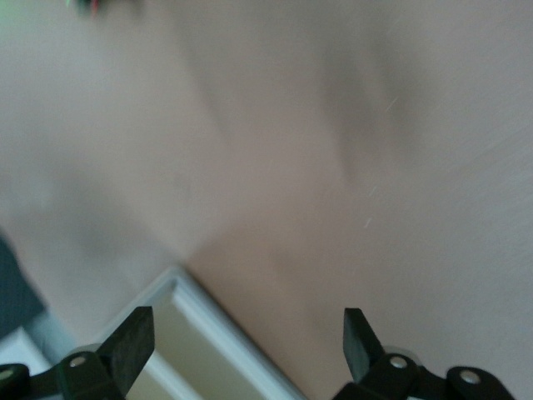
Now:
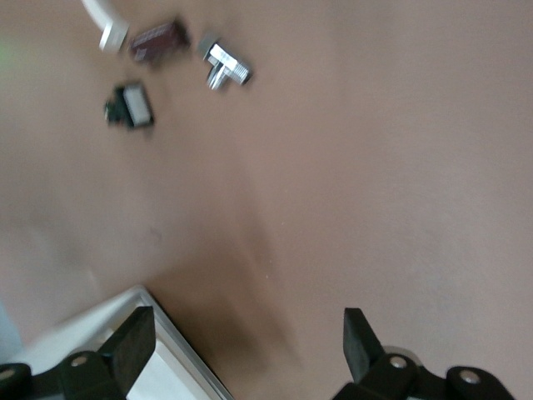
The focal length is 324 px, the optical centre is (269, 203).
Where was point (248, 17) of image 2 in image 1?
out of view
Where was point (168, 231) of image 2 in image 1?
[197, 173]
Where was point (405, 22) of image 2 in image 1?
out of view
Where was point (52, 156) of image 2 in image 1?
[40, 99]
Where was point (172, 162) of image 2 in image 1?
[181, 44]
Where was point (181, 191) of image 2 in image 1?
[203, 95]
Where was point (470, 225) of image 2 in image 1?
out of view
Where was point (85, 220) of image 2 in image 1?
[96, 184]
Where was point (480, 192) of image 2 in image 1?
out of view
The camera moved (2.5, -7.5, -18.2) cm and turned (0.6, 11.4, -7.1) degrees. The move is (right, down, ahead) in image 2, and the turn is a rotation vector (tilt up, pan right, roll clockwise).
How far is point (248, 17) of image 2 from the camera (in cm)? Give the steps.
Same point in image 1: out of view, so can't triangulate
Estimated depth ≈ 31.1 cm
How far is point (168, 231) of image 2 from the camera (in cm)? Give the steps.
Same point in image 1: (197, 173)
Lens distortion: small
With the camera's turn undone = (197, 173) rotated by (-0.6, -11.4, 7.1) degrees = (130, 161)
Disparity in y = 161 - 231 = -70 px
Pixels from centre = 161 - 203 = -42 px
Depth = (focal length × move down - pixels from centre × move ahead) / disparity = (324 × (-7.5) - (-42) × (-18.2)) / (-70) = (-2430 - 764.4) / (-70) = -3194.4 / (-70) = 45.6 cm
